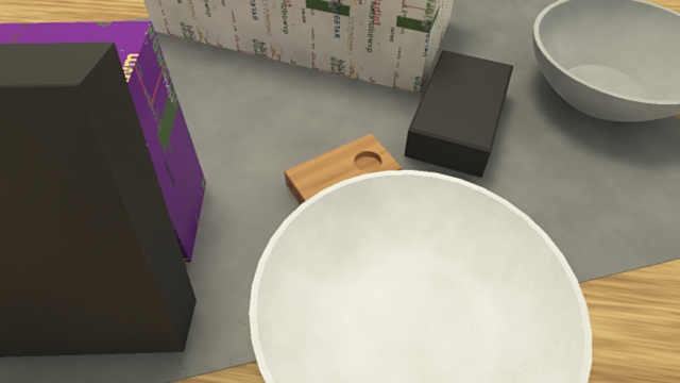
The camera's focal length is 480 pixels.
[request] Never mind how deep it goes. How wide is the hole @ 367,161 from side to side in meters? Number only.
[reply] 0.017
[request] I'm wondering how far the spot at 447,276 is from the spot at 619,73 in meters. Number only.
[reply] 0.228
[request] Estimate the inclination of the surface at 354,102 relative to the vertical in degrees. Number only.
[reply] 90
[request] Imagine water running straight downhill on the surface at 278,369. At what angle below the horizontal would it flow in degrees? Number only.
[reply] 56
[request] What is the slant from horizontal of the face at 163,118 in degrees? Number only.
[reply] 90
